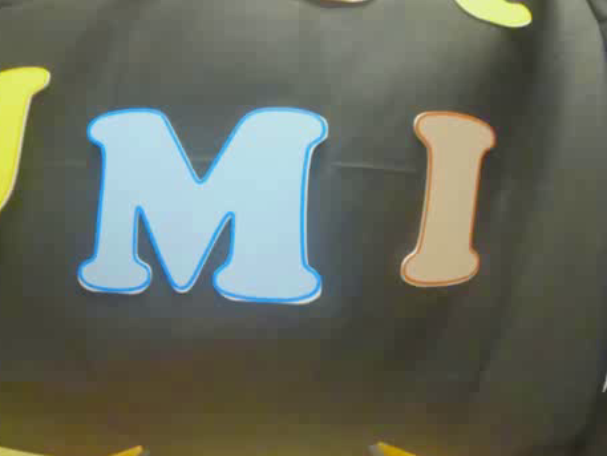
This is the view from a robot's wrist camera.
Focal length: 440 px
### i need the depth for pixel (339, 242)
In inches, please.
From the lens, pixel (339, 242) is about 29.7 inches away.

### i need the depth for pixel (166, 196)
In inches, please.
The range from the camera to pixel (166, 196) is 28.6 inches.

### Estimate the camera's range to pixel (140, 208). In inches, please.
The photo places pixel (140, 208) at a depth of 28.2 inches.

